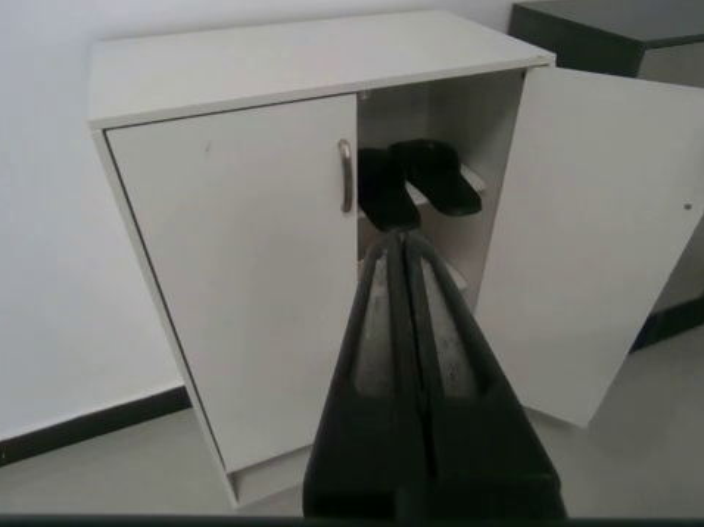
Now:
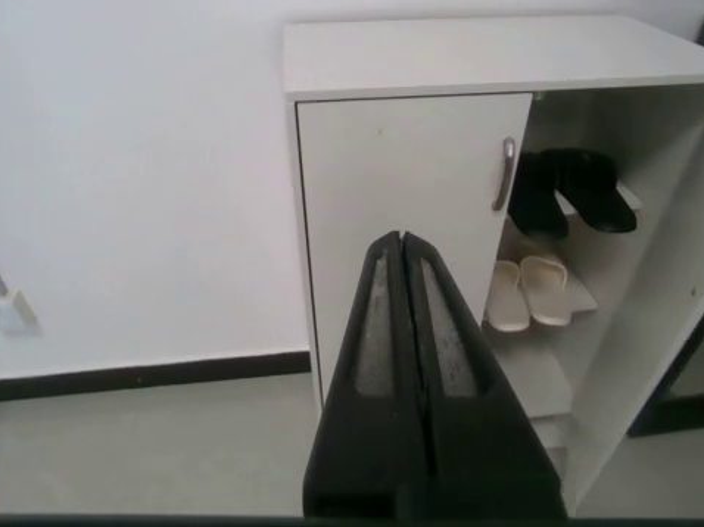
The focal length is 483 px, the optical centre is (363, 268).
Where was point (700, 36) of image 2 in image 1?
[510, 23]
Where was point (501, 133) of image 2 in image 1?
[334, 136]
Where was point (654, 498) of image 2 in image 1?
[548, 448]
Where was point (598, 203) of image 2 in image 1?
[447, 189]
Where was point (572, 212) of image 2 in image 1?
[423, 202]
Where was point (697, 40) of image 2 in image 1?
[506, 28]
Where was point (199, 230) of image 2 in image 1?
[44, 277]
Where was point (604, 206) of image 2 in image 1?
[452, 191]
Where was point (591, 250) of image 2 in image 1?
[448, 235]
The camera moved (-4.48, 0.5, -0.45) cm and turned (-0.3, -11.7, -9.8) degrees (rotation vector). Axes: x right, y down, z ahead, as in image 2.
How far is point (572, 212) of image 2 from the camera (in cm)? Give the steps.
Match in image 1: (423, 202)
Lens distortion: small
Without the rotation = (423, 202) rotated by (0.3, 11.7, 9.8) degrees = (538, 217)
Shift in x = 538 - 572 = -34 px
Pixels from centre = 538 - 363 = 175 px
Depth = (focal length × move right - pixels from centre × move ahead) / shift = (483 × (-4.48) - 175 × (-0.45)) / (-34) = (-2163.84 - (-78.75)) / (-34) = -2085.09 / (-34) = 61.3 cm
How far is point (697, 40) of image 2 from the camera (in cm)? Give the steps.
Match in image 1: (506, 28)
Lens distortion: small
Without the rotation = (506, 28) rotated by (0.3, 11.7, 9.8) degrees = (667, 41)
Shift in x = 667 - 697 = -30 px
Pixels from centre = 667 - 363 = 304 px
Depth = (focal length × move right - pixels from centre × move ahead) / shift = (483 × (-4.48) - 304 × (-0.45)) / (-30) = (-2163.84 - (-136.8)) / (-30) = -2027.04 / (-30) = 67.6 cm
